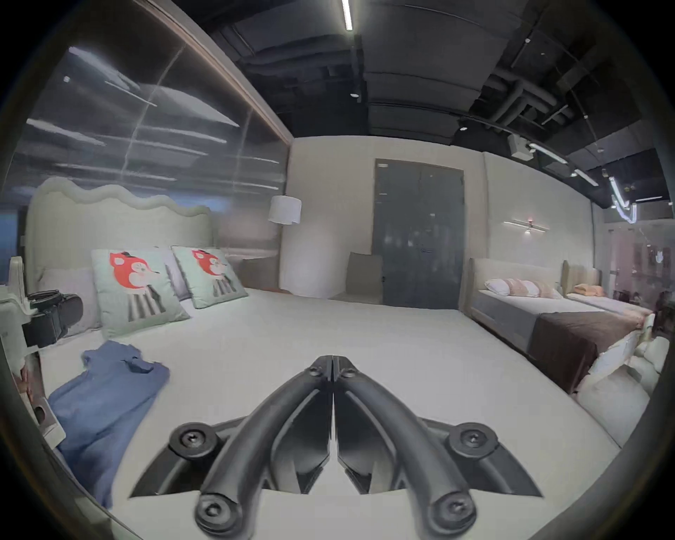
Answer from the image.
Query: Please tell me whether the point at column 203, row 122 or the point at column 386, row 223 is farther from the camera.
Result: the point at column 386, row 223
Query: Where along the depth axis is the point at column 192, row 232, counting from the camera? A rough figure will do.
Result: ~1.3 meters
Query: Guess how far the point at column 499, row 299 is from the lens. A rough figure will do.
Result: ~1.8 meters
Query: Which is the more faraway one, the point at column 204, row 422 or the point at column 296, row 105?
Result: the point at column 296, row 105
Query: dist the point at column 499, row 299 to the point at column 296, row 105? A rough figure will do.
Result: ~4.4 meters
